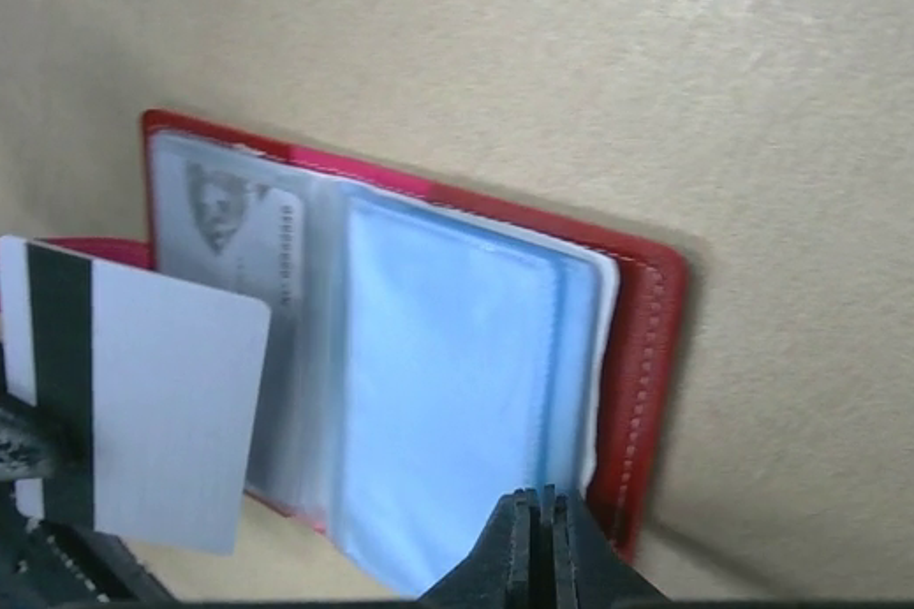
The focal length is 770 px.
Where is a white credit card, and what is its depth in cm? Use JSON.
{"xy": [132, 344], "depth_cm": 16.7}
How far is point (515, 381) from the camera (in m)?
0.15
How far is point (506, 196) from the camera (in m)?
0.15
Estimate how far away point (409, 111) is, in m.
0.16
